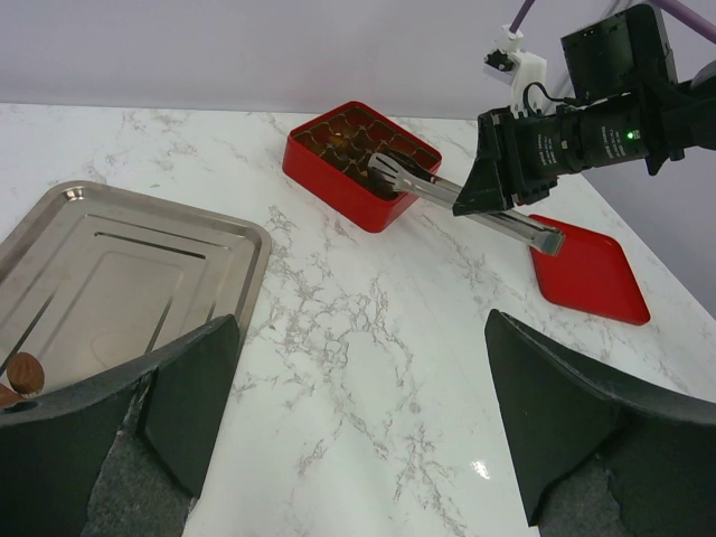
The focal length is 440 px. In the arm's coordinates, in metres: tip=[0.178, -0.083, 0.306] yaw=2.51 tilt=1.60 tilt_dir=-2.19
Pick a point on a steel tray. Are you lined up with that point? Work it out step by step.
Steel tray: pixel (123, 257)
Spot straight below the gripper: (266, 519)
Error right in the picture ≈ -0.193 m
Error up in the picture ≈ 0.245 m
Picture right, in the arm's axes = (cos(yaw), sin(yaw)) = (cos(2.51), sin(2.51)) = (-0.807, 0.590)
Picture up, in the arm's axes = (-sin(yaw), cos(yaw)) = (-0.590, -0.807)
Move = error right × picture right + error up × picture up = -0.193 × (-0.807, 0.590) + 0.245 × (-0.590, -0.807) = (0.011, -0.312) m
New position = tip + move = (0.178, -0.083) + (0.011, -0.312) = (0.189, -0.395) m
Distance to move = √(0.011² + (-0.312)²) = 0.312 m
Lined up (within 0.02 m)? 0.312 ≥ 0.02, so no
